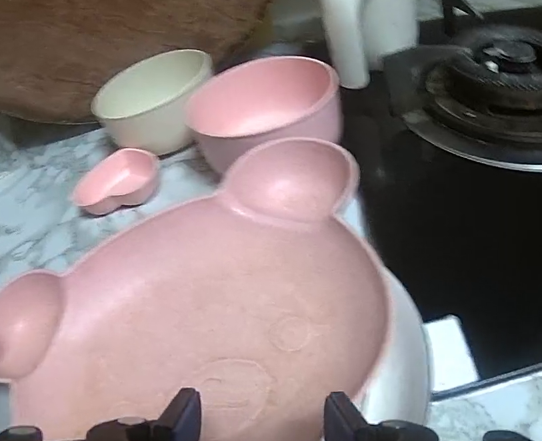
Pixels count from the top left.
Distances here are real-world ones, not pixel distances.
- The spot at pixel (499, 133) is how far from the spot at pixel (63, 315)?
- 311mm
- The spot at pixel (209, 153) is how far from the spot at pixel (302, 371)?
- 188mm
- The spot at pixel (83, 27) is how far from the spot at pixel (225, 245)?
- 302mm
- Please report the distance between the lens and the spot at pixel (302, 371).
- 225mm
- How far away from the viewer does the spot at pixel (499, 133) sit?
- 326mm
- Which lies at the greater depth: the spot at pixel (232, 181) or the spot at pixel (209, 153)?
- the spot at pixel (209, 153)
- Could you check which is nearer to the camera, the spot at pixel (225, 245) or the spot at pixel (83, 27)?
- the spot at pixel (225, 245)
